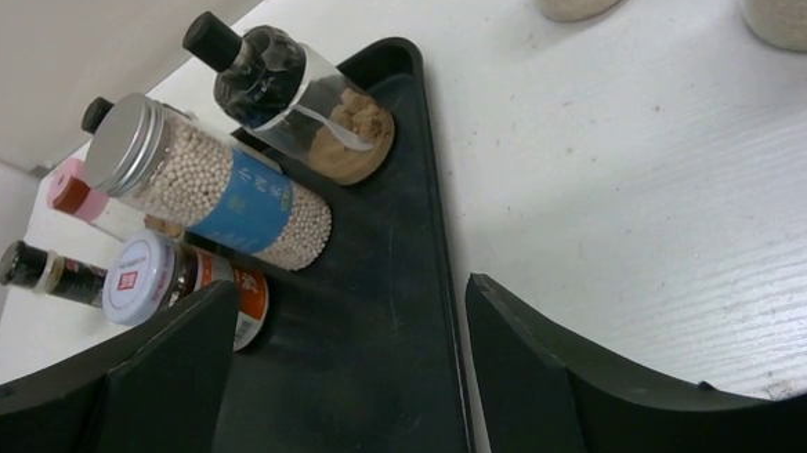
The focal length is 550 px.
> Which side of the fingers is the pink-capped jar on, and how far over? Write numbers in words.
left by twenty-three centimetres
> How far in front of the tool tip does the pink-capped jar sit along the tool axis, ignoring sideways offset? Write numbers in words.
twenty-two centimetres
> What distance is the black rectangular plastic tray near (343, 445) from the robot's fingertips? Write numbers in words.
nineteen centimetres
